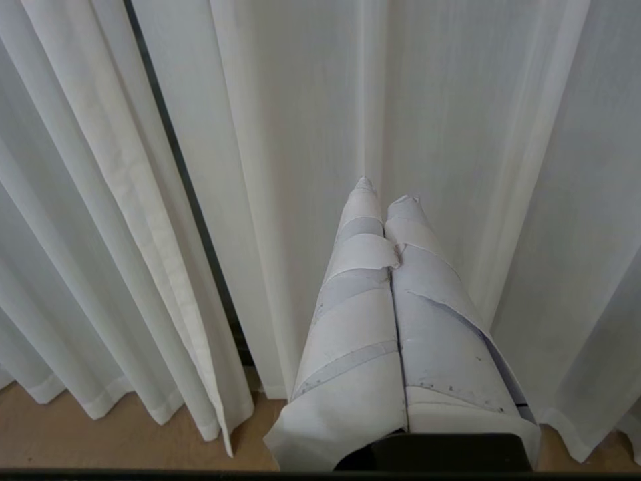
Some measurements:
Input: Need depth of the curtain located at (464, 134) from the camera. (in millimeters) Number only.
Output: 626
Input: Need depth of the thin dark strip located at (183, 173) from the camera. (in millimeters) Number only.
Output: 786
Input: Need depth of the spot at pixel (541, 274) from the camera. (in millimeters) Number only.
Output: 787
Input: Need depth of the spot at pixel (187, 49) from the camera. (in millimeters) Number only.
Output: 584
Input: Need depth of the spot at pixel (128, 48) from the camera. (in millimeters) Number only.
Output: 600
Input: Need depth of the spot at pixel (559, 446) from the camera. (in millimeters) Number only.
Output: 1072
